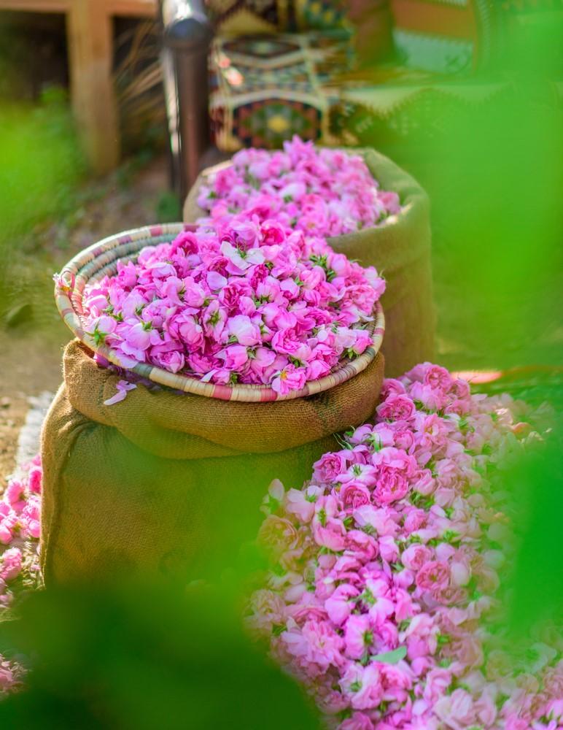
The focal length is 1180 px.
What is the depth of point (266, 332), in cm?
142.4
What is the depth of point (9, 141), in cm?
89.0
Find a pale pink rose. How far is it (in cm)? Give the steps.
Pixel: (340, 604)
Opposite edges: (332, 622), (349, 585)
Span in the image = √((349 - 332)² + (622 - 585)²) = 41 px
Physical span ≈ 4.5 cm
Depth = focal length · physical span / span in the image = 1180 · 4.5 / 41 = 129.5 cm
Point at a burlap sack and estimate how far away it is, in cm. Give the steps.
Pixel: (172, 469)
Opposite edges: (44, 504), (373, 411)
Span in the image = √((373 - 44)² + (504 - 411)²) = 342 px
Physical span ≈ 42.2 cm
Depth = focal length · physical span / span in the image = 1180 · 42.2 / 342 = 145.6 cm
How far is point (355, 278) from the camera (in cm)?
159.9
